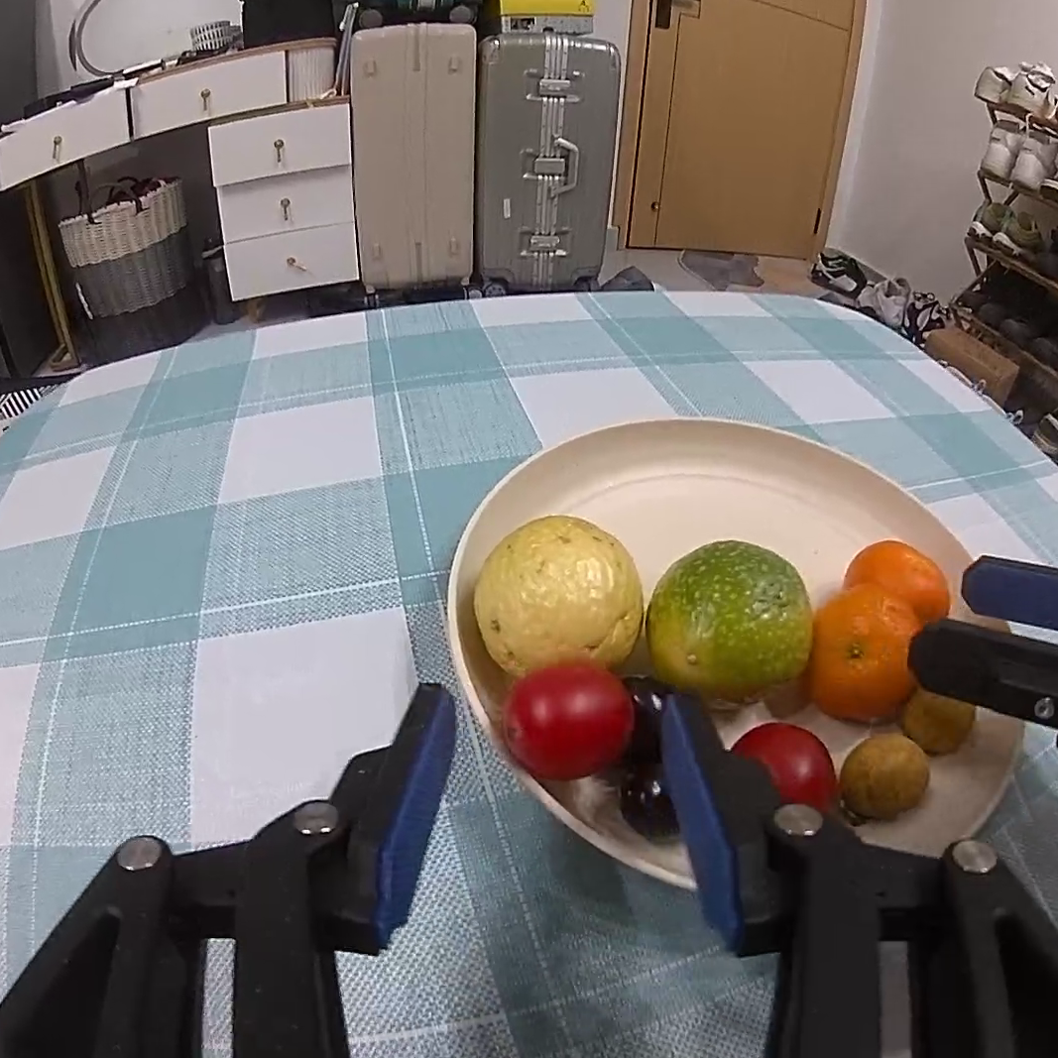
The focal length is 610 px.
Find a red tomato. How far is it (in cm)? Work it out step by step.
Position in the image: (567, 719)
Endpoints: (504, 732), (637, 710)
Size in pixels = sqrt((637 - 504)^2 + (732 - 710)^2) = 135 px
True size: about 3.1 cm
Depth = focal length * true size / size in pixels = 610 * 3.1 / 135 = 14.0 cm
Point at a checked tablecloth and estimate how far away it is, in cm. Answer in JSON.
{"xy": [178, 519], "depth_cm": 22.9}
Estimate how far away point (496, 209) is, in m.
1.342
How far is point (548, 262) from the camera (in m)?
1.449
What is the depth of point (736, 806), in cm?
8.5
